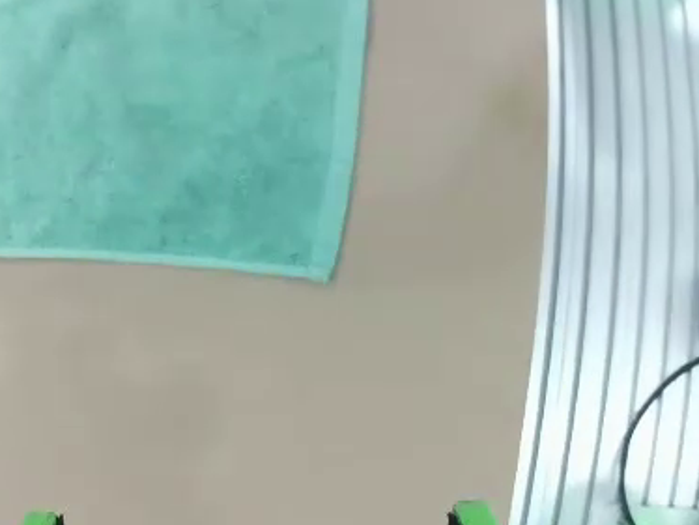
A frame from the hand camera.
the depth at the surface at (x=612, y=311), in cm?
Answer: Approximately 58.9 cm
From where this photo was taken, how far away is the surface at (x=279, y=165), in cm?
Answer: Approximately 46.2 cm
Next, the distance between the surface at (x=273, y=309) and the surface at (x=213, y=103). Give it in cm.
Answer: Approximately 15.3 cm
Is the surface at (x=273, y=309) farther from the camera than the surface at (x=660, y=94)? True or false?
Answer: False
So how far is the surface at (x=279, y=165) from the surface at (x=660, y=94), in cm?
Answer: Approximately 41.4 cm
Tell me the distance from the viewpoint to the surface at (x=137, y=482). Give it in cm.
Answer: Approximately 42.3 cm
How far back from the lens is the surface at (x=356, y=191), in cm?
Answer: Approximately 46.2 cm
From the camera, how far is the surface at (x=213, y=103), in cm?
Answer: Approximately 46.8 cm
